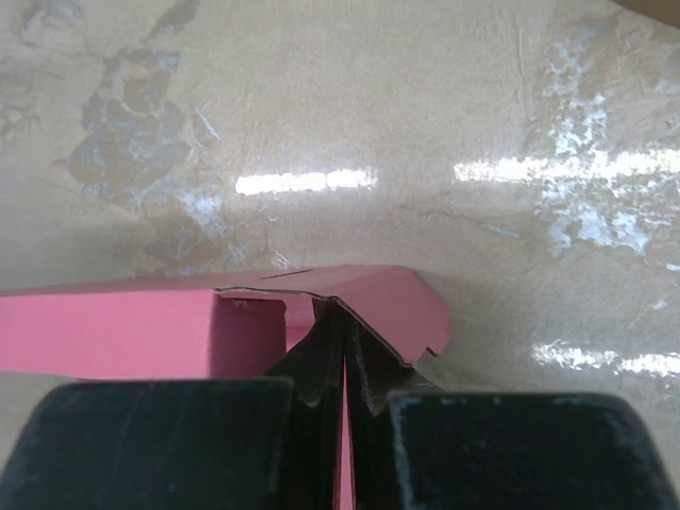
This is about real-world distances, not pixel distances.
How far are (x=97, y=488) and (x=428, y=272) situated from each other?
0.457ft

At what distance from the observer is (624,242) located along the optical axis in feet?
0.445

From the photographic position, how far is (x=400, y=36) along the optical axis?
0.155 metres

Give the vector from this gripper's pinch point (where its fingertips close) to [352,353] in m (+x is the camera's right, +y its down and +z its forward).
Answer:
(0.002, 0.003, -0.053)

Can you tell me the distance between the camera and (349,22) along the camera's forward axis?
161 mm

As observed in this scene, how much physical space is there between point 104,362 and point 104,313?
1.3 cm

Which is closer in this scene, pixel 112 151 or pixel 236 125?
pixel 236 125

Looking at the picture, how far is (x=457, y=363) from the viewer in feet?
0.519

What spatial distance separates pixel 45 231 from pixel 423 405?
268 millimetres

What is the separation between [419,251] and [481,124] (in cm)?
5.1

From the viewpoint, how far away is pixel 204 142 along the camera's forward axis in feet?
0.622

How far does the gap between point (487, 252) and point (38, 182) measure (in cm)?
24.1

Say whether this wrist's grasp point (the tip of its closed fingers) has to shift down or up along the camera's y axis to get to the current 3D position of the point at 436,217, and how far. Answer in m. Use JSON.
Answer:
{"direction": "up", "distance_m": 0.034}

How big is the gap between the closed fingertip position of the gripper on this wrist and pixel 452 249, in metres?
0.046

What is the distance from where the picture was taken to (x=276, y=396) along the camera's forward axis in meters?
0.035

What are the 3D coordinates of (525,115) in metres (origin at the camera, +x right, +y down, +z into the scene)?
(0.061, -0.050, 0.143)

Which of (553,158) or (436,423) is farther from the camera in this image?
(553,158)

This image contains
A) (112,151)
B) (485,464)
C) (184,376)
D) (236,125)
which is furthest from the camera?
(112,151)

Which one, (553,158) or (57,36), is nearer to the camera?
(553,158)

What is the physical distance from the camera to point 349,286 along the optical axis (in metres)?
0.120

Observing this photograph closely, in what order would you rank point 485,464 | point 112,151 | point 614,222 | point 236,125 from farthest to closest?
point 112,151 > point 236,125 > point 614,222 > point 485,464

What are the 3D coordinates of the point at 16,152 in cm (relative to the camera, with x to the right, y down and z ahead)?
(-18.9, -6.2, 23.5)

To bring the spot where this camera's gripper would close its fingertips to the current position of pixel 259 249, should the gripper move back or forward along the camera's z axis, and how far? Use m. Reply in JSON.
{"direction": "forward", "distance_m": 0.035}

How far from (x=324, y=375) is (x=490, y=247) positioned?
92mm

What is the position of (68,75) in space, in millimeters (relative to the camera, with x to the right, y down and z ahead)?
(-146, -97, 216)

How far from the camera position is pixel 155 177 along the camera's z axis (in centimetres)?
20.1

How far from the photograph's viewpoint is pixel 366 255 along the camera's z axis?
0.549 ft
